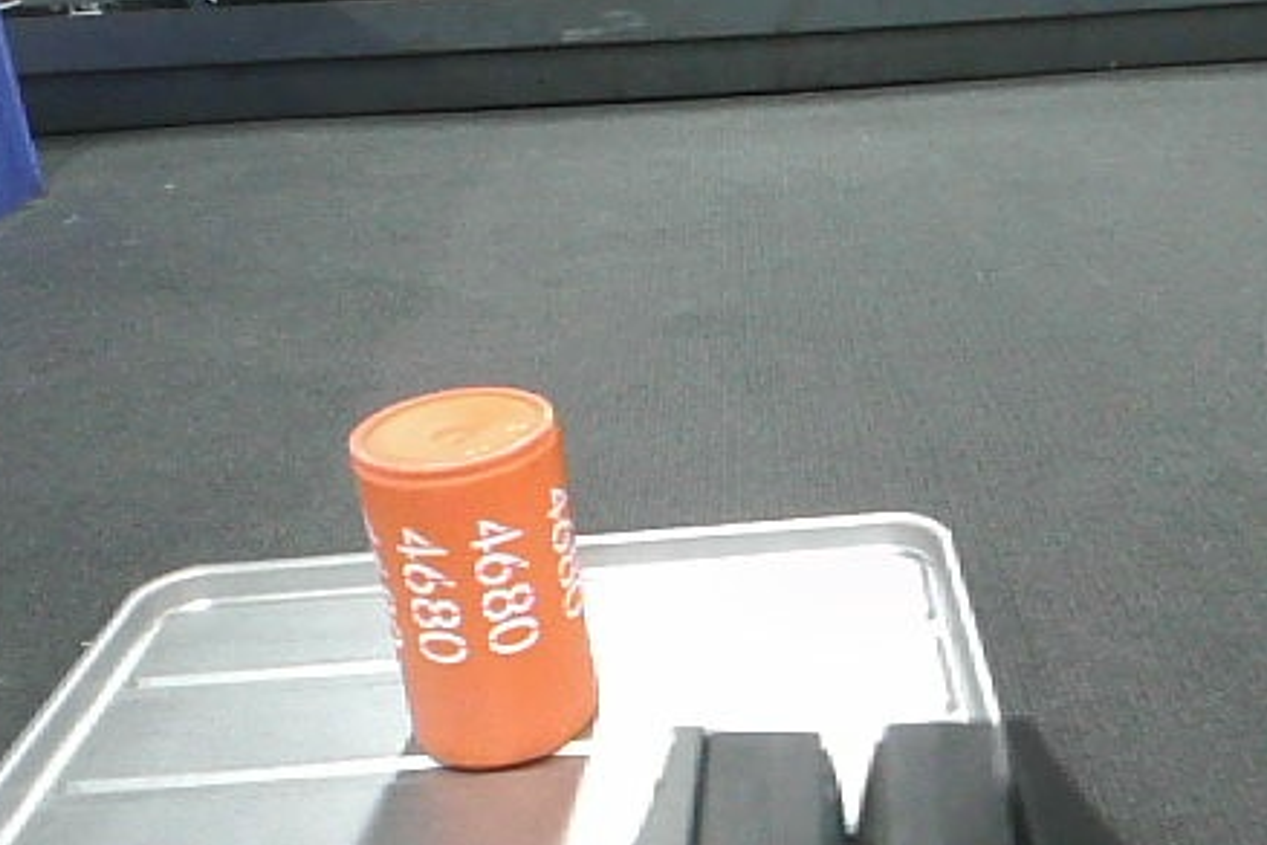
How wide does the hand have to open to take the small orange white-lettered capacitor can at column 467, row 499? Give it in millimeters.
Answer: 43 mm
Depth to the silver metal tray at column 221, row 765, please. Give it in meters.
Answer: 0.348 m
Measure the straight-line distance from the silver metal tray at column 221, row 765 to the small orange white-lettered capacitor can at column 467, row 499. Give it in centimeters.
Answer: 10.0 cm
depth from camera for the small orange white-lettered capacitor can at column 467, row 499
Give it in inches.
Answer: 12.3 in
